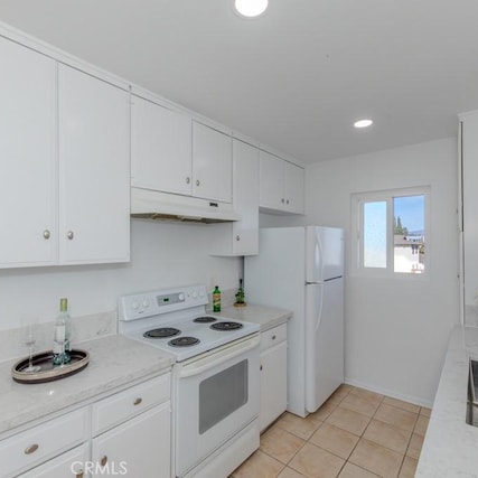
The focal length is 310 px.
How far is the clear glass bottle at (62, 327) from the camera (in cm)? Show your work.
Edge pixels: (61, 298), (61, 366)
Actual size ≈ 32.6 cm
Size in the image = 366 − 298 = 68 px
Depth = focal length × actual size ÷ size in the image = 310 × 32.6 ÷ 68 = 148.6 cm
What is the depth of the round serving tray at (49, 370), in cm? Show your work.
Edge pixels: (10, 372), (90, 359)
Actual size ≈ 36.1 cm
Size in the image = √((90 − 10)² + (372 − 359)²) = 81 px
Depth = focal length × actual size ÷ size in the image = 310 × 36.1 ÷ 81 = 138.2 cm
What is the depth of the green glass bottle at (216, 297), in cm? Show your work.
Edge pixels: (216, 285), (216, 312)
Actual size ≈ 23.1 cm
Size in the image = 312 − 285 = 27 px
Depth = focal length × actual size ÷ size in the image = 310 × 23.1 ÷ 27 = 265.2 cm
